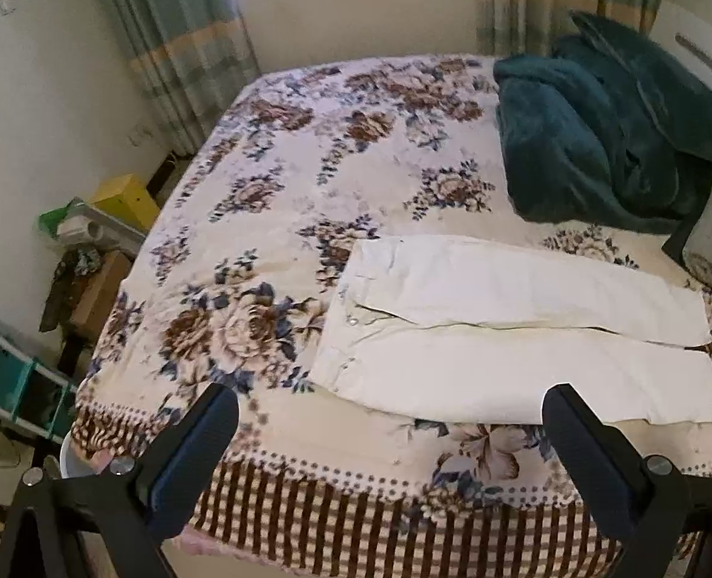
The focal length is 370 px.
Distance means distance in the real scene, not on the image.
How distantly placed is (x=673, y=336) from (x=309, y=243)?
854 millimetres

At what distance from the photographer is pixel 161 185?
6.831ft

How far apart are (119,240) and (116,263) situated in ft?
0.40

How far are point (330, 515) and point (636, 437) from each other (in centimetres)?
55.2

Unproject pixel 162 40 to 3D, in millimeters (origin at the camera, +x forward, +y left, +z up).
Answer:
(1450, 1067, 1307)

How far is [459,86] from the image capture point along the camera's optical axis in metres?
1.14

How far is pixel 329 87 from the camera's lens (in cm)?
129.8

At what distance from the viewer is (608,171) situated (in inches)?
26.55

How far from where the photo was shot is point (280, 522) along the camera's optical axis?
53.6 centimetres

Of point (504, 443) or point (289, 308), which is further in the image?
point (289, 308)

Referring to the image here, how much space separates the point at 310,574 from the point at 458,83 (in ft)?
4.80

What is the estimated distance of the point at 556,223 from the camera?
2.567 ft

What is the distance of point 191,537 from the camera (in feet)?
1.80

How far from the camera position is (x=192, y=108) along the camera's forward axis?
1824 mm

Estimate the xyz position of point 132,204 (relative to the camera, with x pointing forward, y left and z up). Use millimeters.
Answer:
(1571, 1124, 409)

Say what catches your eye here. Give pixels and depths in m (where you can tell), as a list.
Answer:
- bed (277, 206): 0.963 m
- green shelf (14, 382)
- yellow box (129, 197): 1.547 m
- white pants (513, 333): 0.649 m

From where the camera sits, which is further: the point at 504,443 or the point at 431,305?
the point at 431,305

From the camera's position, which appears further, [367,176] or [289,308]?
[367,176]
